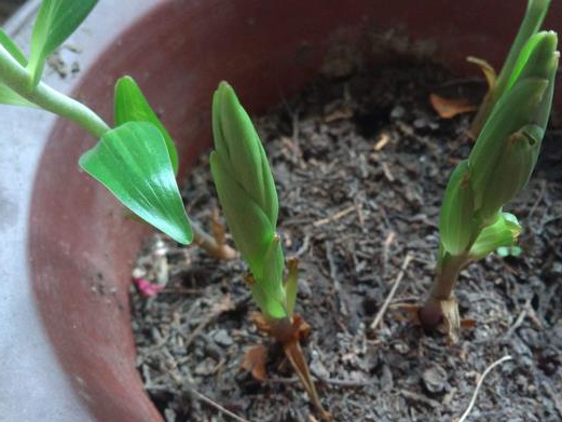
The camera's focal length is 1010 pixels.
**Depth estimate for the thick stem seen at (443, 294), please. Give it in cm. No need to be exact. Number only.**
32

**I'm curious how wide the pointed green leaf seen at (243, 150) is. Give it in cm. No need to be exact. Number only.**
1

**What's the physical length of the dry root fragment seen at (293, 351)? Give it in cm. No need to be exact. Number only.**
4

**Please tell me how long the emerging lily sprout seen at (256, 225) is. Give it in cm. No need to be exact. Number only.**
10

